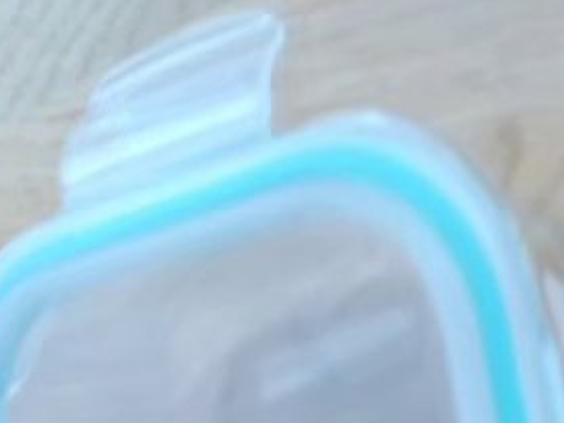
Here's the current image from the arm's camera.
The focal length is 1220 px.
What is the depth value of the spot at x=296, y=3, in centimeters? Approximately 26.7 cm
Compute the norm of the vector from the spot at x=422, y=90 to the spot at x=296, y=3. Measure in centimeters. Approximately 4.0 cm
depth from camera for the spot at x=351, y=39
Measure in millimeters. Approximately 257 mm
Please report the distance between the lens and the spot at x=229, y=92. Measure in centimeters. Approximately 27.8 cm
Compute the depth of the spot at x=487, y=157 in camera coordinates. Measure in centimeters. Approximately 23.3 cm
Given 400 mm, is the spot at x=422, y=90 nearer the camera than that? Yes
